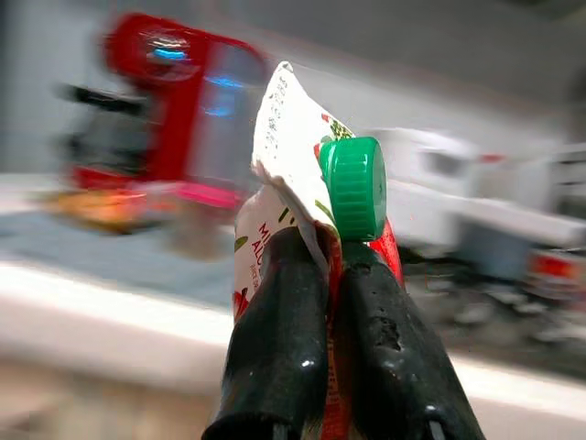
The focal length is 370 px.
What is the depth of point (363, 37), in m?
0.817
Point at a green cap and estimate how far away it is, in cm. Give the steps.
Location: (351, 162)
Opposite edges: (345, 139), (371, 240)
Size in pixels = sqrt((371 - 345)^2 + (240 - 139)^2) = 104 px
Real size ≈ 2.6 cm
Distance from the camera = focal length * real size / size in pixels = 370 * 2.6 / 104 = 9.2 cm
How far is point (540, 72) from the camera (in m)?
0.837
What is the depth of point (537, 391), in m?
0.258
